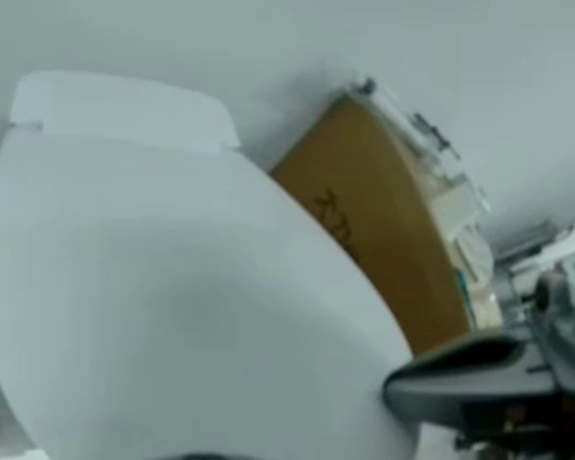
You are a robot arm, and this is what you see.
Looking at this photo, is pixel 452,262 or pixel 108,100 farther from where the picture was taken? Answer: pixel 452,262
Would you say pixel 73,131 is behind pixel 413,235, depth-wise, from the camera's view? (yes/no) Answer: No
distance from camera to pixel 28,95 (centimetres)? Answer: 30.6
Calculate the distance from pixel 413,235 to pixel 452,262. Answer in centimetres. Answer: 9.9
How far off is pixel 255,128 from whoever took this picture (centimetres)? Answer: 84.7
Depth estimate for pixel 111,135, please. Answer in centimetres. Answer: 36.7
